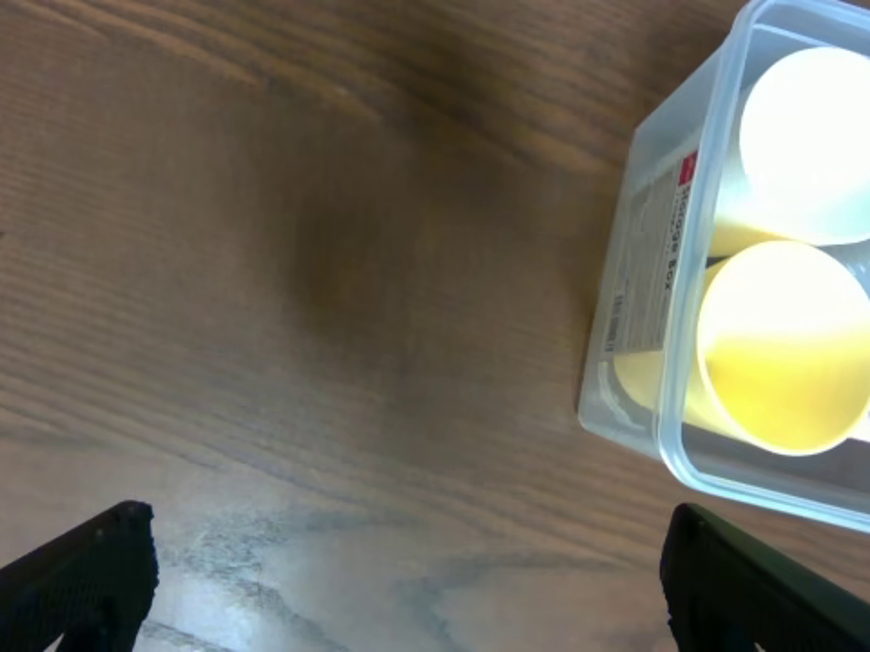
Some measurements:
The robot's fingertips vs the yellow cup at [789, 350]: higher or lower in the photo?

The robot's fingertips are lower in the photo.

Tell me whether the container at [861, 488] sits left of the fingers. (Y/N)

N

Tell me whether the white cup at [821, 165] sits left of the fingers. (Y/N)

N

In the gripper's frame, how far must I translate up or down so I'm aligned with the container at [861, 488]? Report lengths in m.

The gripper's vertical error to the container at [861, 488], expressed in its own frame, is 0.141 metres down.

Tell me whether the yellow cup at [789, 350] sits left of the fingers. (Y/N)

N

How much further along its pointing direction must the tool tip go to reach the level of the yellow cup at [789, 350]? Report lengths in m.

0.142 metres more.

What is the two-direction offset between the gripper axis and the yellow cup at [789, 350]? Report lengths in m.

The gripper should go 0.160 metres right and 0.043 metres down.

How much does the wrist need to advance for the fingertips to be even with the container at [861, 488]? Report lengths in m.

The container at [861, 488] is 0.170 metres ahead.

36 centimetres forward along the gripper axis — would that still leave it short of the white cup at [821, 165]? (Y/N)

N

